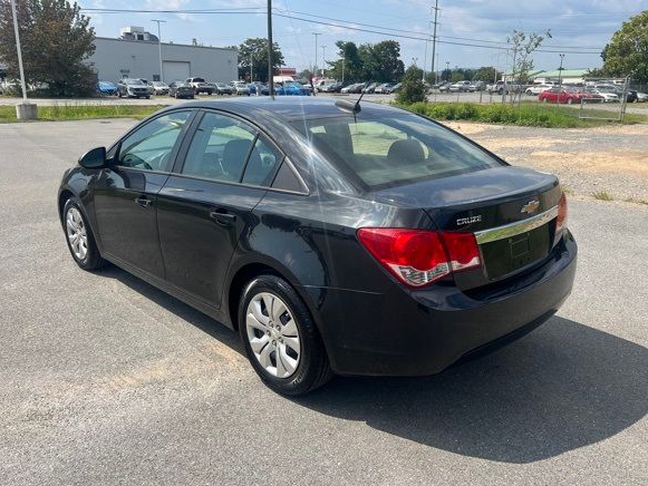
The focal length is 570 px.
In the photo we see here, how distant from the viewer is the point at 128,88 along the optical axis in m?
54.3

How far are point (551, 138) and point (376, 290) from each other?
18036 mm

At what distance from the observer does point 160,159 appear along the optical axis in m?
4.10

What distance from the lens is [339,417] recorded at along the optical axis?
9.97 feet

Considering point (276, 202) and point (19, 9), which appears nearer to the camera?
point (276, 202)

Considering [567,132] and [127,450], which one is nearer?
[127,450]

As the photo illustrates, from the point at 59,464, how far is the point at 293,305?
1328mm

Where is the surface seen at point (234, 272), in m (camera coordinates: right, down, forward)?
(-0.52, 0.17, 3.31)

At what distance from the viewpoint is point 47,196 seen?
8.73 meters

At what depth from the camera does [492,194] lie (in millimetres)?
2909

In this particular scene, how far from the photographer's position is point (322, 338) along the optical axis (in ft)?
9.49

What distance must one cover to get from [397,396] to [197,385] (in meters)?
1.17

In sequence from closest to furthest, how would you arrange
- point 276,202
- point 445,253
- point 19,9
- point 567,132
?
1. point 445,253
2. point 276,202
3. point 567,132
4. point 19,9

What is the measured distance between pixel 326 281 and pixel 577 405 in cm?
158

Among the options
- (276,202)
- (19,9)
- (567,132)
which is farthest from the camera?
(19,9)

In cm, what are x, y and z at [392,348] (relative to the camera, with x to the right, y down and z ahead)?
(32, 50, 271)

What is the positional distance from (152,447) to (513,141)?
17.4 metres

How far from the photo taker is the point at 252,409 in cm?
311

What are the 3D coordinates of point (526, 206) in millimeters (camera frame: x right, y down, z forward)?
(1071, -191, 2999)

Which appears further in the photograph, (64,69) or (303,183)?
(64,69)

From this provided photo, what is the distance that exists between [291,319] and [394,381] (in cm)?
83

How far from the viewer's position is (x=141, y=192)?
409cm

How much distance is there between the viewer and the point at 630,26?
2588 inches
